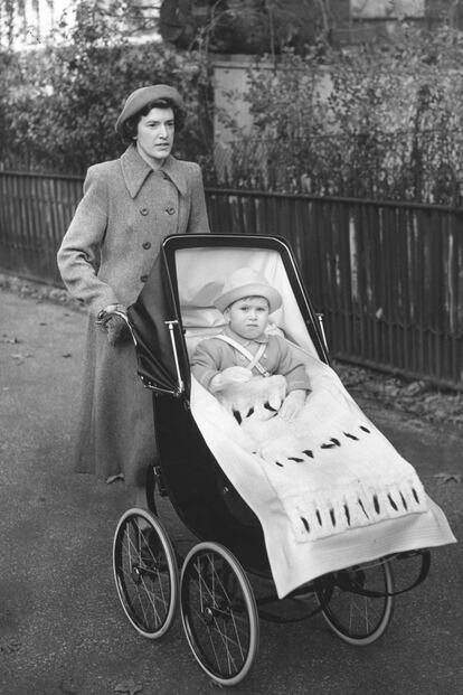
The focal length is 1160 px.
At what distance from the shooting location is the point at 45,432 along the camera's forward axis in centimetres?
720

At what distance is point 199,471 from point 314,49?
7889 millimetres

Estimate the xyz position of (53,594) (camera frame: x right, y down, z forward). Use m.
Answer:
(-0.74, 1.03, 4.83)

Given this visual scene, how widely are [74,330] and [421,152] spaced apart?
3.74 m

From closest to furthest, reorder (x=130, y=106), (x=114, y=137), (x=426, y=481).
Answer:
(x=130, y=106), (x=426, y=481), (x=114, y=137)

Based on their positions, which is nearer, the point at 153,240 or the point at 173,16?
the point at 153,240

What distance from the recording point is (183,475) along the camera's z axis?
4.23m

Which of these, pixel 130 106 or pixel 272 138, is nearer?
pixel 130 106

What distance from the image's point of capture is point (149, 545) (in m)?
4.48

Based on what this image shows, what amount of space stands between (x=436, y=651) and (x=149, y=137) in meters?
2.35

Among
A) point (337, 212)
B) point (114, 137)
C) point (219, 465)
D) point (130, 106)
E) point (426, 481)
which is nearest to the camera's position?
point (219, 465)

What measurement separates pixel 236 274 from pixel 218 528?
0.97 m

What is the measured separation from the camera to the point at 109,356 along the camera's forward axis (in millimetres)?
5047

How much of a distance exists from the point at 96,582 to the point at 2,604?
0.42 m

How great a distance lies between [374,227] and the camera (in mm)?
8172

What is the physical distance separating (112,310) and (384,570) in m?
1.43

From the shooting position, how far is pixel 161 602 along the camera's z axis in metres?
4.52

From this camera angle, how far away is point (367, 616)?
4.47 metres

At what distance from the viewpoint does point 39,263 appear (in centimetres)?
1288

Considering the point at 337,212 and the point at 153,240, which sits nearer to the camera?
the point at 153,240

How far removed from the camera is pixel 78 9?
12.2m

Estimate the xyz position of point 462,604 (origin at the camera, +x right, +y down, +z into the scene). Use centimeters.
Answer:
(93, 103, 466)

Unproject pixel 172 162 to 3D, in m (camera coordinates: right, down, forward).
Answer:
(-0.26, -0.81, 5.07)
